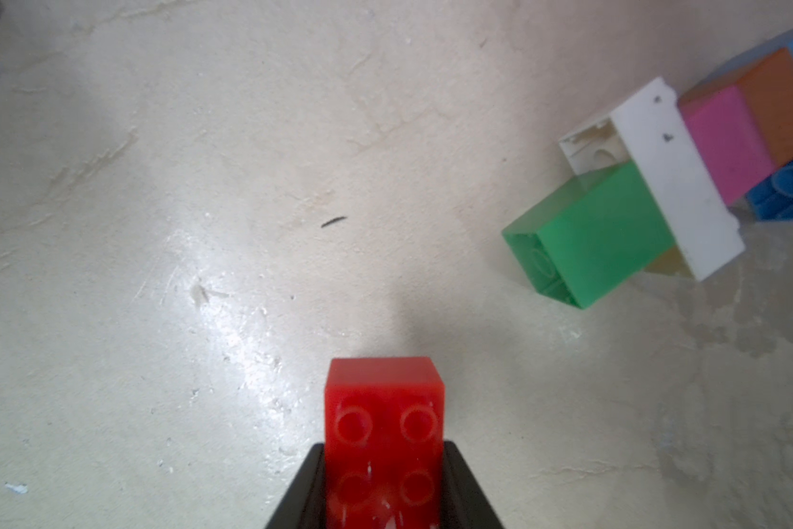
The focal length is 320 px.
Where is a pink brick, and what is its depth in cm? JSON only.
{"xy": [721, 125], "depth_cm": 10.5}
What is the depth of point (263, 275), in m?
0.139
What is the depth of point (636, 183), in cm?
10.7
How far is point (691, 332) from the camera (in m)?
0.149
